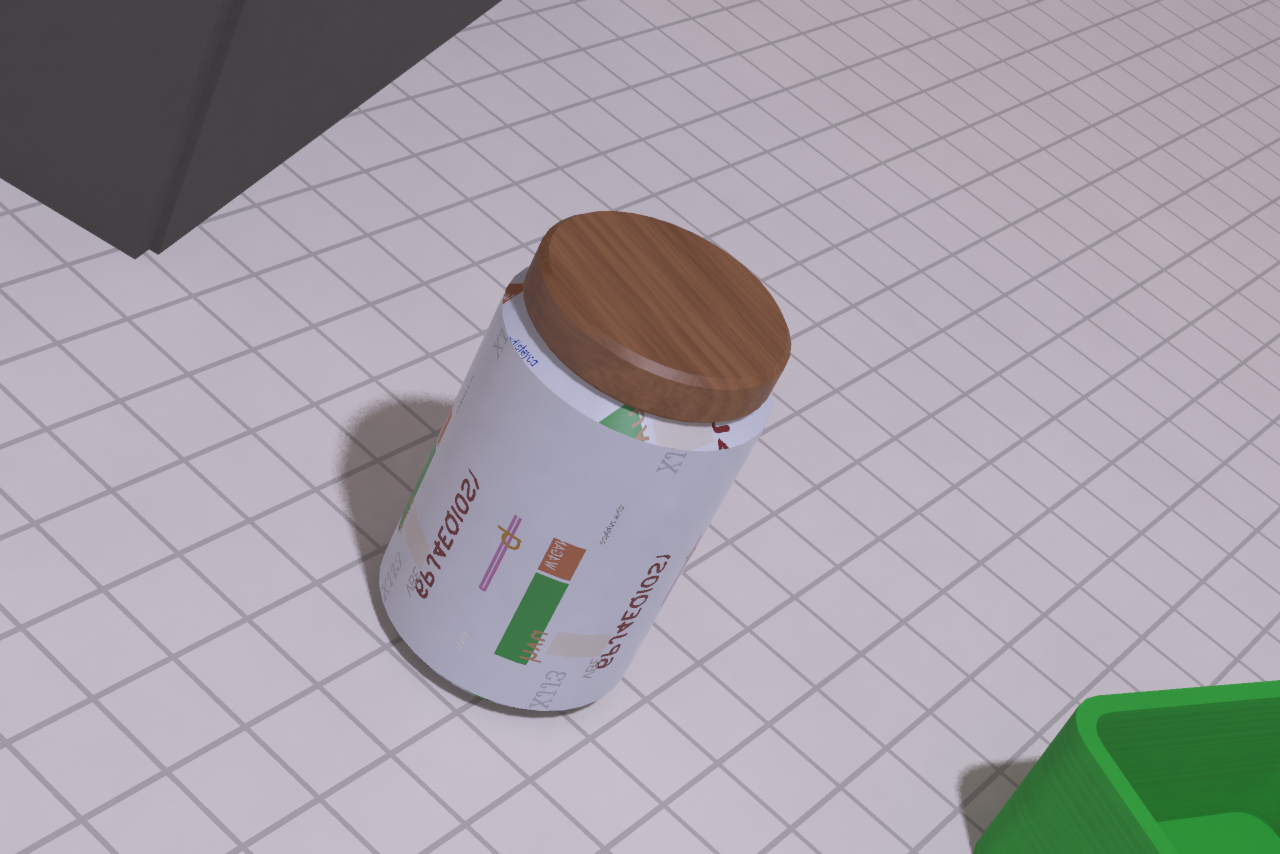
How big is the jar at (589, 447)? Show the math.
Physical span ≈ 13.8 cm
Edge pixels: (468, 692), (696, 235)
Span in the image = √((696 - 468)² + (692 - 235)²) = 511 px
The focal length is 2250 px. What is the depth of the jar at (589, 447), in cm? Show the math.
Depth = focal length · physical span / span in the image = 2250 · 13.8 / 511 = 60.8 cm
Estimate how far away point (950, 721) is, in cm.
69.7
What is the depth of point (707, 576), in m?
0.70
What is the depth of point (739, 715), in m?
0.66
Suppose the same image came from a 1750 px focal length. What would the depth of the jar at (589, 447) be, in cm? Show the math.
Depth = focal length · physical span / span in the image = 1750 · 13.8 / 511 = 47.3 cm
